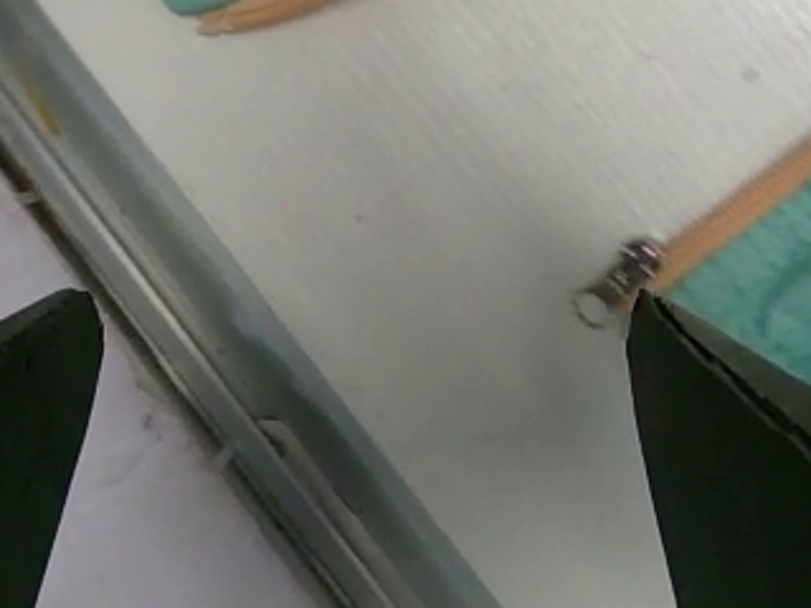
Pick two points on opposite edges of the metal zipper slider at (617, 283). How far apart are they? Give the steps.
Physical span ≈ 2.7 cm
Endpoints: (581, 320), (658, 243)
Span in pixels = √((658 − 581)² + (320 − 243)²) = 109 px
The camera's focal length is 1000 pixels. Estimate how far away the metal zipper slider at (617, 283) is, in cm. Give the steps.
Depth = focal length × physical span / span in pixels = 1000 × 2.7 / 109 = 24.8 cm
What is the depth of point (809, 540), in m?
0.085
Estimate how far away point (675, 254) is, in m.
0.239
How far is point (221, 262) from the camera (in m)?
0.274
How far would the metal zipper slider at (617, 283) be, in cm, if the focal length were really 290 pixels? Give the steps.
Depth = focal length × physical span / span in pixels = 290 × 2.7 / 109 = 7.2 cm
